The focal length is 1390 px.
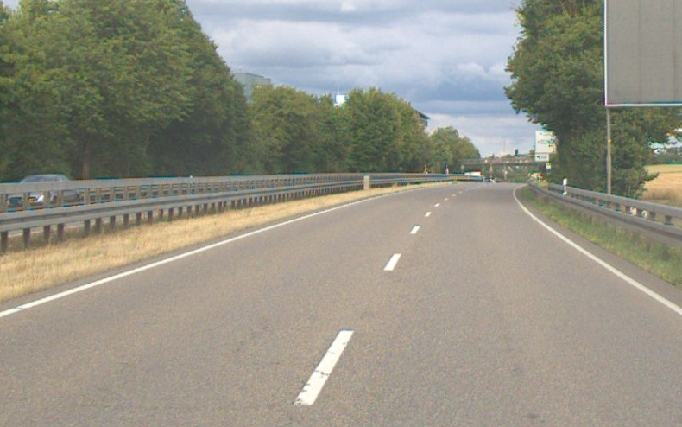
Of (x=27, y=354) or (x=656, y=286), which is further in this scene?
(x=656, y=286)

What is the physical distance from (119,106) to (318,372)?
215 feet

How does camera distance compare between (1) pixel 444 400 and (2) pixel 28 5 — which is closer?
(1) pixel 444 400

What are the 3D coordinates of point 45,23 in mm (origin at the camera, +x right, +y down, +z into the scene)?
(-15989, -9834, 77478)

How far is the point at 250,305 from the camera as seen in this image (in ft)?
50.6

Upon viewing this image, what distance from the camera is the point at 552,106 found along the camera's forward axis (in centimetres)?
7268

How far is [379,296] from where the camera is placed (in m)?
16.7

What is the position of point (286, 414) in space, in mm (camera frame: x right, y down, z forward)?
(-333, 1183, 8757)

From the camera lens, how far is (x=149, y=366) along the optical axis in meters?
10.7

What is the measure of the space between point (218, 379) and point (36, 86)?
52373 mm

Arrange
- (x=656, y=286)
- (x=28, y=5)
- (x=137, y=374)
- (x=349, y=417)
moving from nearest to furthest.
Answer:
(x=349, y=417)
(x=137, y=374)
(x=656, y=286)
(x=28, y=5)

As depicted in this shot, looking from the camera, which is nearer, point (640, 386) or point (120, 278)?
point (640, 386)

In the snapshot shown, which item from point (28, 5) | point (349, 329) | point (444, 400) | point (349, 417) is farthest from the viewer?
point (28, 5)

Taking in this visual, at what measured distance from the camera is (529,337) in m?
12.6

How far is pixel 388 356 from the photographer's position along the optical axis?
37.5 ft

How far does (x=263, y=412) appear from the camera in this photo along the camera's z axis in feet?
28.8

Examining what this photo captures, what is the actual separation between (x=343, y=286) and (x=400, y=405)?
349 inches

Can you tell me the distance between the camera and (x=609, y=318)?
1431cm

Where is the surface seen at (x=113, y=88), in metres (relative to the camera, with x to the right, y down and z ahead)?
(-11.43, -6.03, 71.82)

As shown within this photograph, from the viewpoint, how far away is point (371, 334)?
12787 mm

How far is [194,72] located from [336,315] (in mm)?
66253

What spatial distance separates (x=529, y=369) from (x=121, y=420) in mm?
3455

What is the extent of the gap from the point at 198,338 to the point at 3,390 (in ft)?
10.1
